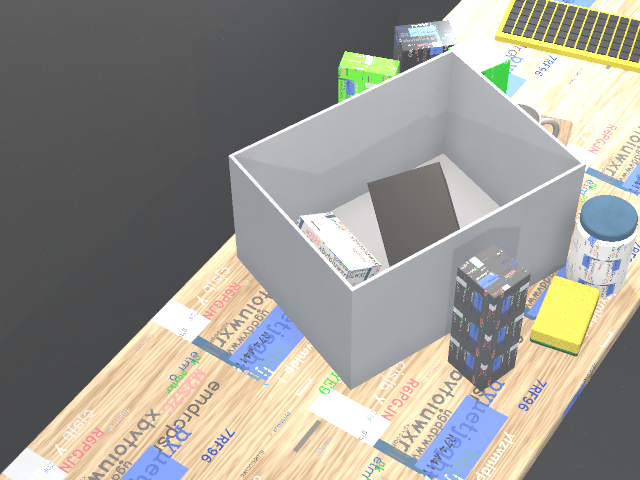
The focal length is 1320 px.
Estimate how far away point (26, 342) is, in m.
2.17
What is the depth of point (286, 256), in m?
1.83
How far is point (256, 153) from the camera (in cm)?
187.5
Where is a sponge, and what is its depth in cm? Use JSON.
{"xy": [565, 315], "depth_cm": 189.7}
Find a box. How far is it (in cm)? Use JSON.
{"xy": [413, 210], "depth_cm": 189.9}
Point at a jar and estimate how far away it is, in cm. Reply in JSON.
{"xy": [603, 244], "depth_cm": 186.6}
